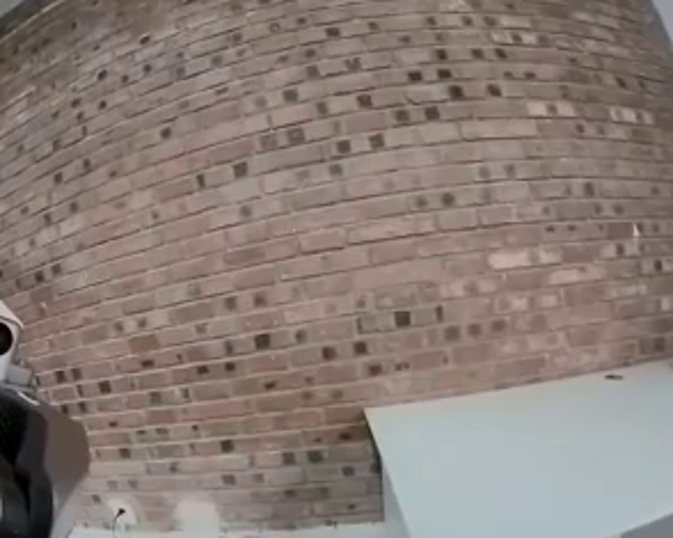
Operator: Guess how far the spot at pixel x=360, y=211 is from the lens. (in m)
Robot: 0.990m
Operator: What's the distance between the spot at pixel x=339, y=76 and the spot at pixel x=438, y=294? (in m)
Robot: 0.671m
Operator: Say the depth of the spot at pixel x=108, y=383. (in m)
Robot: 0.908m
